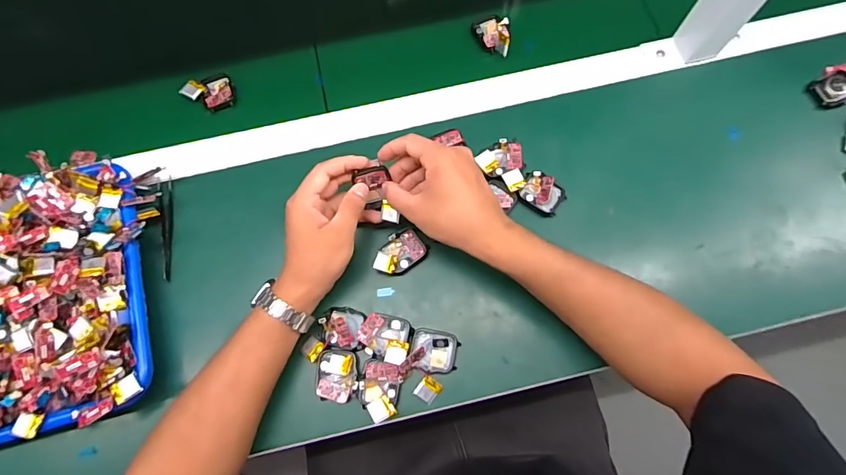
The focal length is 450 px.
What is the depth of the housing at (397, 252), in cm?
46.1
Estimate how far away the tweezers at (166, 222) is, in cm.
48.0
